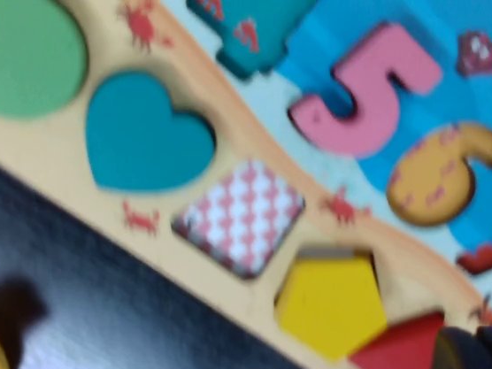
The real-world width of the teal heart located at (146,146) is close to 31 mm.
